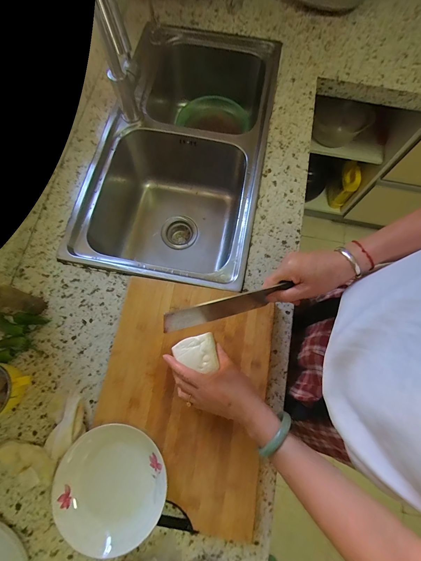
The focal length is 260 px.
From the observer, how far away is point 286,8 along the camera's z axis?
75.6 cm

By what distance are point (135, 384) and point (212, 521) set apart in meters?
0.244

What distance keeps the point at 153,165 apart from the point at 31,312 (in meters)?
0.501

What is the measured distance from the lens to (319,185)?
1225 mm

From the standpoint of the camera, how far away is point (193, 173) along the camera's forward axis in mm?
770

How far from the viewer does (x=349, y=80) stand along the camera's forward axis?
0.709 metres

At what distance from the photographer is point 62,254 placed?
551mm

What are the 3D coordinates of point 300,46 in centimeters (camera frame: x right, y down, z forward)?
(25.1, -65.5, 72.9)

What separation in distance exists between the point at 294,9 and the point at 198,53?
30.3cm

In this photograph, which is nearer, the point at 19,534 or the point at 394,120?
the point at 19,534

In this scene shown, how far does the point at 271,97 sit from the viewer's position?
2.217 ft

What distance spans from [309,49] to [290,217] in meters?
0.539

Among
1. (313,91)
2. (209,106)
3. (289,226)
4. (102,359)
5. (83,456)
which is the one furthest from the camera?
(209,106)

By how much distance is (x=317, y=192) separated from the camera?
1267 mm

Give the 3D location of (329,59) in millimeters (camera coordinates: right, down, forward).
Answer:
(329, -610, 720)

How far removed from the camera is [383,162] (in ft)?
3.288

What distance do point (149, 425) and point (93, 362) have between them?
0.523ft

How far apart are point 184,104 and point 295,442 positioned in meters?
0.982

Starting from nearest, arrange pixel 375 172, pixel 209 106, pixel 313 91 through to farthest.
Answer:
1. pixel 313 91
2. pixel 209 106
3. pixel 375 172

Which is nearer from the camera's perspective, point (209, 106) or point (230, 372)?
point (230, 372)

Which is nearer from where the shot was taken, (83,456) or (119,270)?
(83,456)

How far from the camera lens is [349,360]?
308 mm

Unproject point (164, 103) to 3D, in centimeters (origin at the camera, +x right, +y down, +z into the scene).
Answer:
(-15.6, -59.5, 87.6)
